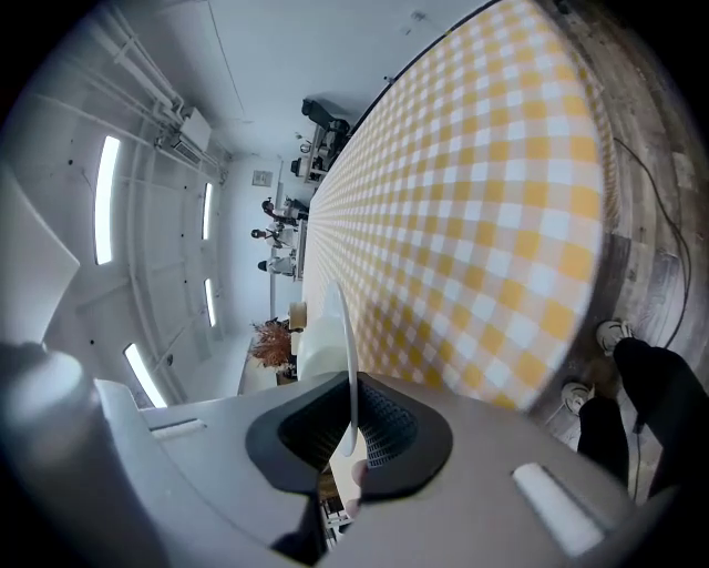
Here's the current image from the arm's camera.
- From this vantage point, how far off is the point at (x=304, y=184)?
- 423 cm
- Depth reading at the point at (x=209, y=307)?
- 329 cm
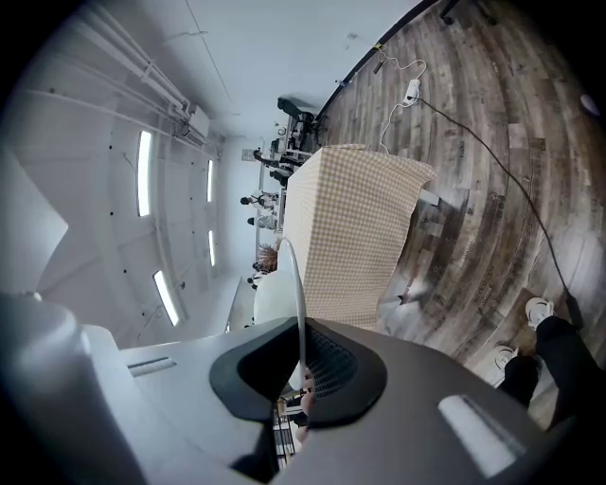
- From this vantage point, how far off is the table at (x=351, y=228)?
- 53 cm
- Depth reading at the point at (x=218, y=155)?
- 412 cm
